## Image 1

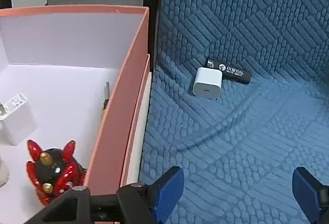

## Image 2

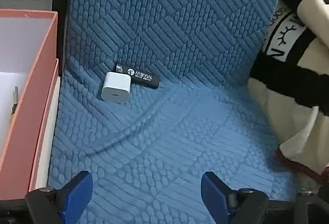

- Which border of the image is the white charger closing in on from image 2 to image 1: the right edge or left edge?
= right edge
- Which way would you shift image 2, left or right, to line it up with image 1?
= right
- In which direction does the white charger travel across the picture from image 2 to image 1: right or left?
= right
